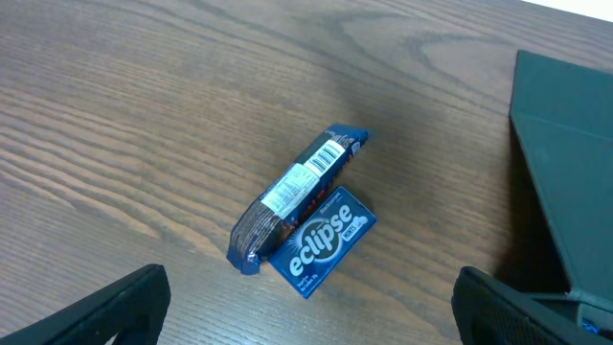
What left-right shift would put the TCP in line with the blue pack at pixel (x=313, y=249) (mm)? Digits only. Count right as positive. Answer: 4
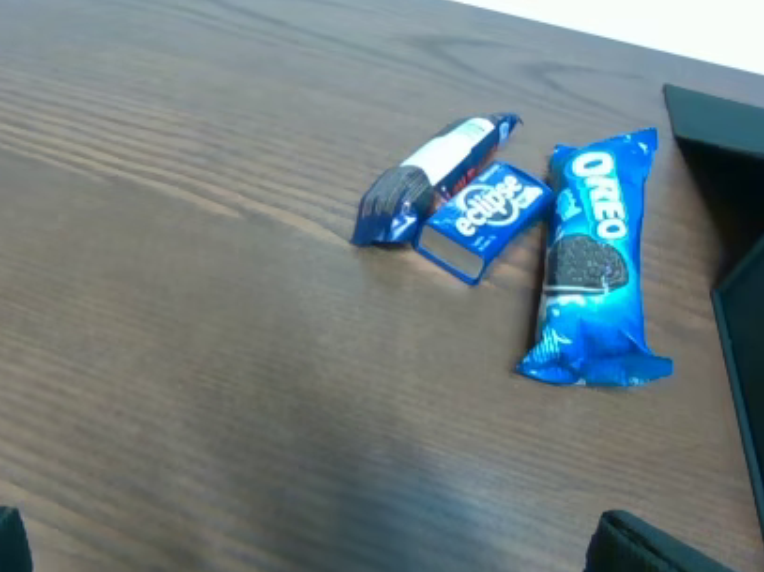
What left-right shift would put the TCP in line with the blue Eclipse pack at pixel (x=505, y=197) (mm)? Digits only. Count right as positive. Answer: 106
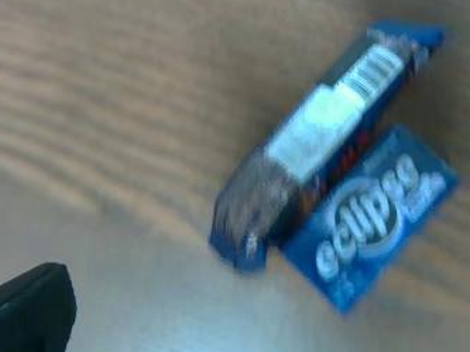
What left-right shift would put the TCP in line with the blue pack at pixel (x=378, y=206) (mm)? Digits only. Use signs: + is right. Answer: 42
